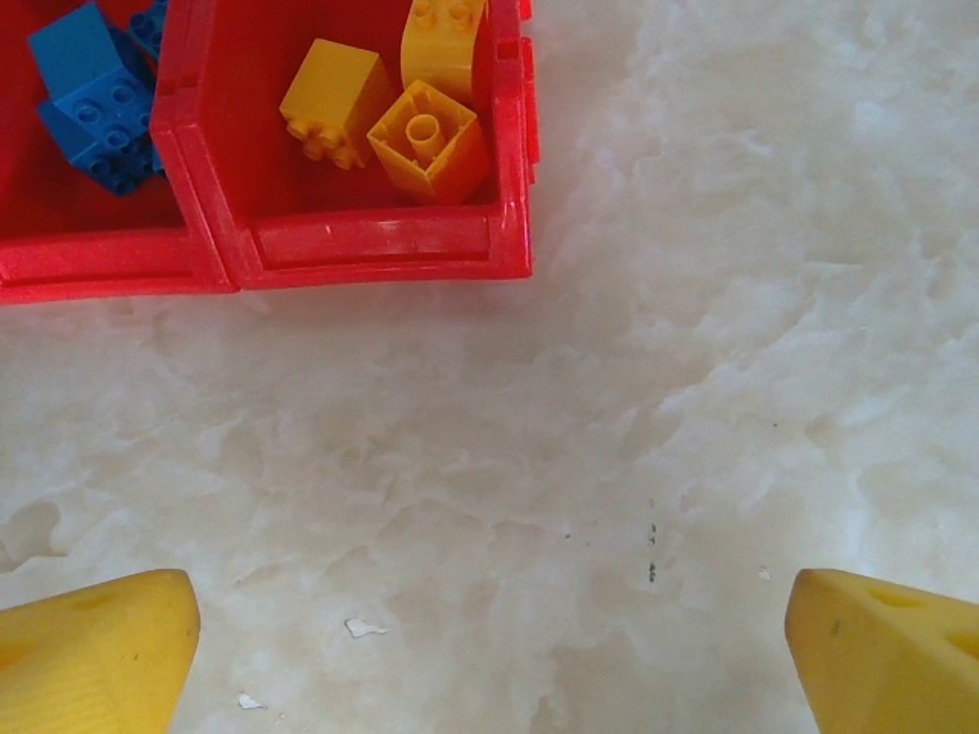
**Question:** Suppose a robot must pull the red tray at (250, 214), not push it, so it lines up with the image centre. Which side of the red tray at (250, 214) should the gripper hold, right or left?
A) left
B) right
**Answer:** B) right

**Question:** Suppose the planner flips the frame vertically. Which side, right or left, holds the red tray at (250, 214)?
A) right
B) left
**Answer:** B) left

